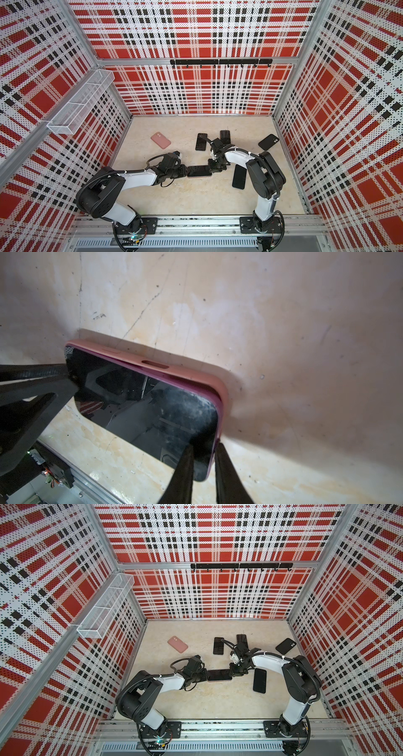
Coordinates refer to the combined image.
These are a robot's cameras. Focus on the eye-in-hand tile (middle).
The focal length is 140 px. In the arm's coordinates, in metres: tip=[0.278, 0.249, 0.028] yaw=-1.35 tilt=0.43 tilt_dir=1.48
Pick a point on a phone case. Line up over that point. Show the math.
Phone case: at (192, 374)
Where the gripper would land: (202, 455)
Gap right in the picture ≈ -0.011 m
Gap up in the picture ≈ 0.050 m
Picture right, in the arm's axes = (cos(yaw), sin(yaw)) = (cos(-1.35), sin(-1.35)) = (0.219, -0.976)
Picture up, in the arm's axes = (-sin(yaw), cos(yaw)) = (0.976, 0.219)
Move = gap right × picture right + gap up × picture up = -0.011 × (0.219, -0.976) + 0.050 × (0.976, 0.219) = (0.046, 0.022) m
Goal = tip + move = (0.278, 0.249) + (0.046, 0.022) = (0.324, 0.271) m
Length of the move = √(0.046² + 0.022²) = 0.051 m
Lined up before the move (within 0.02 m)? 0.051 ≥ 0.02, so no
